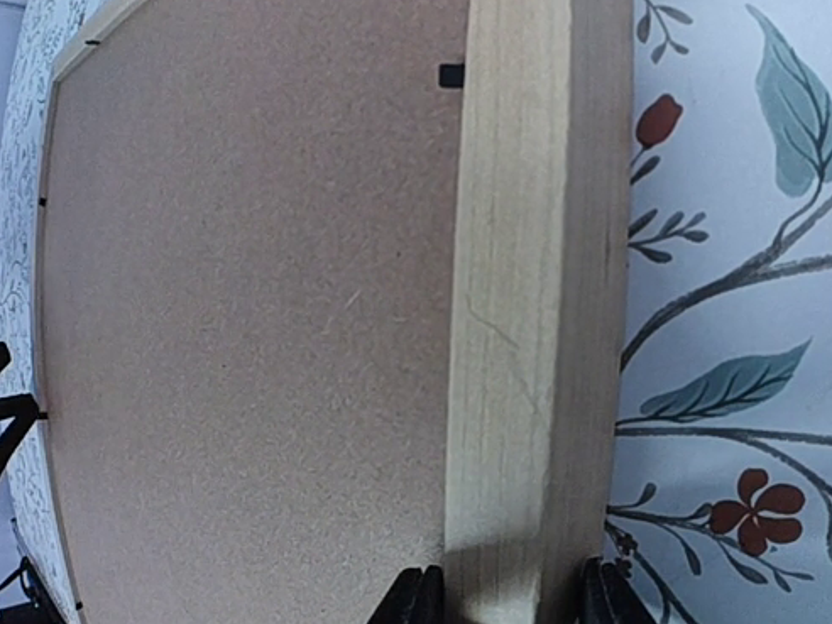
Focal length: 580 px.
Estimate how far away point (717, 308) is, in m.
0.09
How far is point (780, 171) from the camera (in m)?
0.08
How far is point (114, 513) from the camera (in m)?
0.22
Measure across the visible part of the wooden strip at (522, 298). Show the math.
Physical size ≈ 2.8 cm
Edges: (453, 295), (622, 303)
Size in the image = √((622 - 453)² + (303 - 295)²) = 169 px
